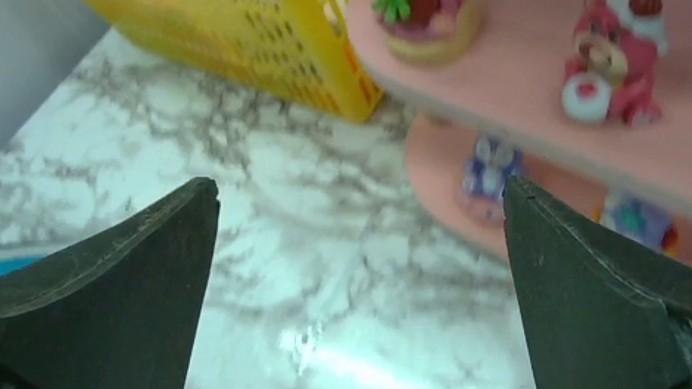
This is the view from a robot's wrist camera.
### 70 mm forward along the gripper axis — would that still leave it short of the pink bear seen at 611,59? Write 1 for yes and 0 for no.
1

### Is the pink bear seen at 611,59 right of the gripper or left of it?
right

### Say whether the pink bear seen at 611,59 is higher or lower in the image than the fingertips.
higher

